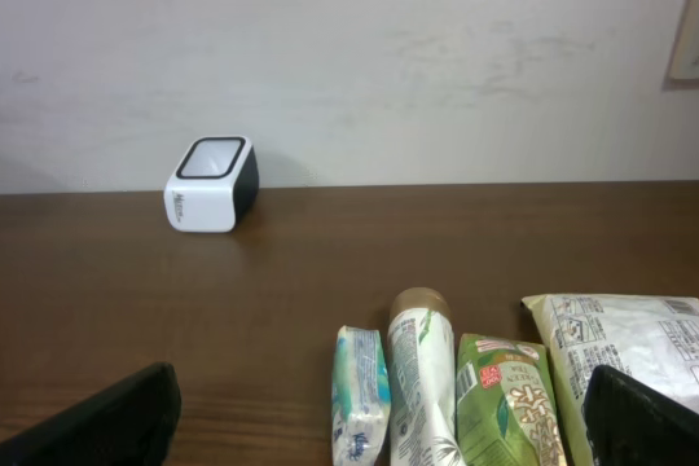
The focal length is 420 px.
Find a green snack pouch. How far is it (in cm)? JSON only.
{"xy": [506, 416], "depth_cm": 23.2}
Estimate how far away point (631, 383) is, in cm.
8.1
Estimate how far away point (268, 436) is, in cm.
27.7
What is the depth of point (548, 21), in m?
0.518
